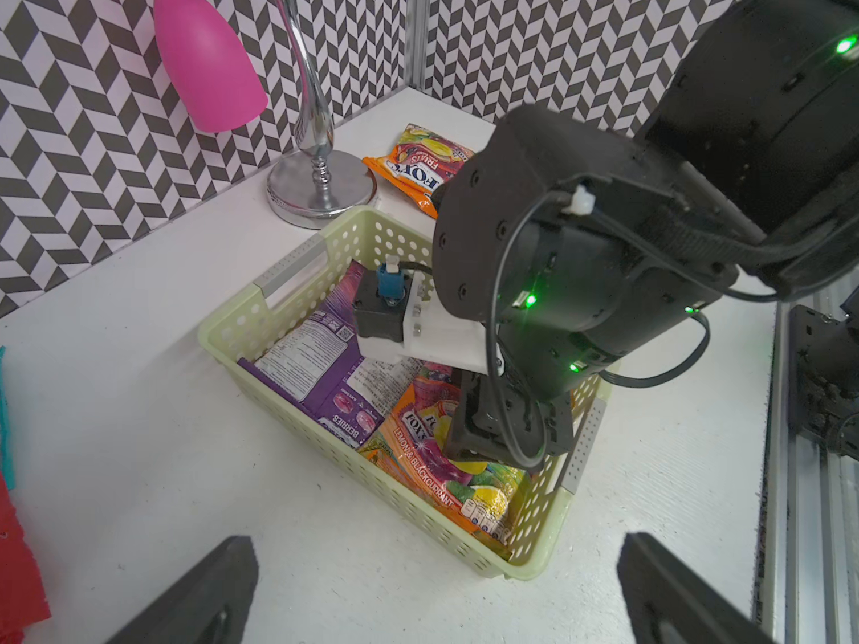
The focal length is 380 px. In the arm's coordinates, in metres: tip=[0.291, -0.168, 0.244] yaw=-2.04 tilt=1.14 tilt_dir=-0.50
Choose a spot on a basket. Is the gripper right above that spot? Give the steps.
Basket: at (244, 326)
Spot straight below the gripper: (391, 609)
Error right in the picture ≈ -0.141 m
Error up in the picture ≈ 0.191 m
Picture right, in the arm's axes = (cos(yaw), sin(yaw)) = (cos(-2.04), sin(-2.04)) = (-0.452, -0.892)
Picture up, in the arm's axes = (-sin(yaw), cos(yaw)) = (0.892, -0.452)
Move = error right × picture right + error up × picture up = -0.141 × (-0.452, -0.892) + 0.191 × (0.892, -0.452) = (0.234, 0.039) m
Goal = tip + move = (0.291, -0.168) + (0.234, 0.039) = (0.525, -0.129) m
Distance to move = √(0.234² + 0.039²) = 0.237 m
Lined up (within 0.02 m)? 0.237 ≥ 0.02, so no
